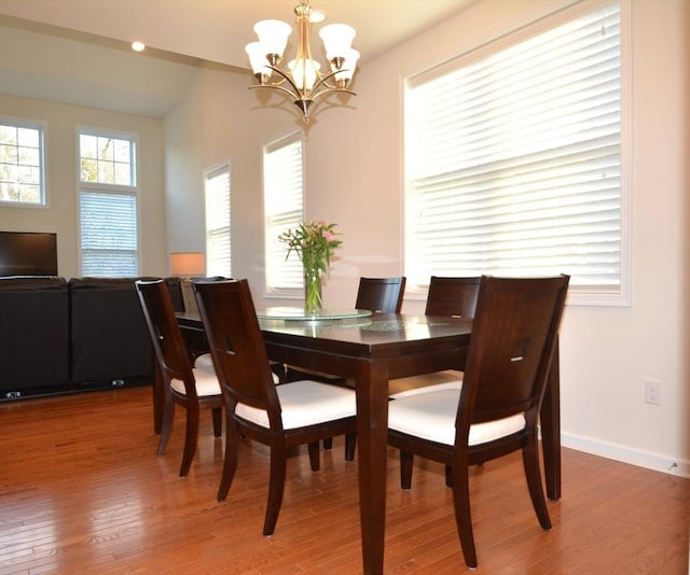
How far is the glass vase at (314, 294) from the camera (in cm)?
257.4
